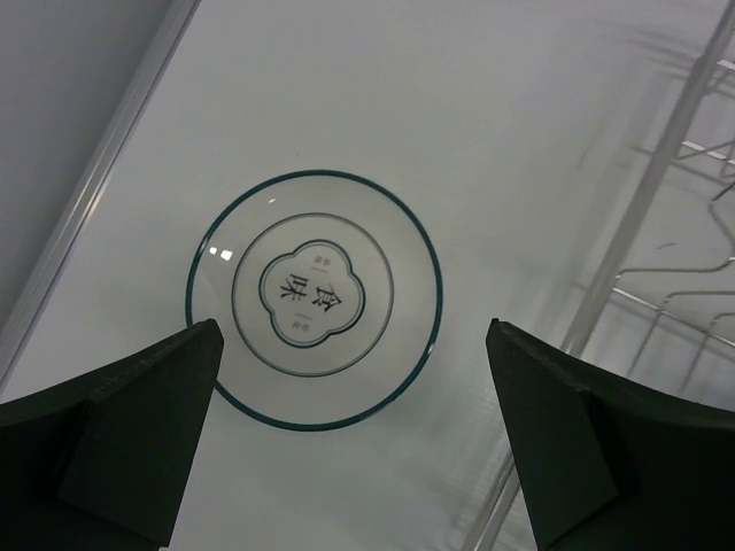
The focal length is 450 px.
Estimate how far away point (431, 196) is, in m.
0.333
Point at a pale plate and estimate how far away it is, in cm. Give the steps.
Position in the image: (315, 272)
Opposite edges: (263, 184), (370, 414)
Span in the image = sqrt((370 - 263)**2 + (414 - 184)**2) = 254 px
Actual span ~ 18.7 cm
Distance from the camera = focal length * actual span / span in the image = 450 * 18.7 / 254 = 33.1 cm
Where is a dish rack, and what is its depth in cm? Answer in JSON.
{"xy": [655, 318], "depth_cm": 29.8}
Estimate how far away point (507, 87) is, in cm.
34.3
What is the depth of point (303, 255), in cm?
33.2
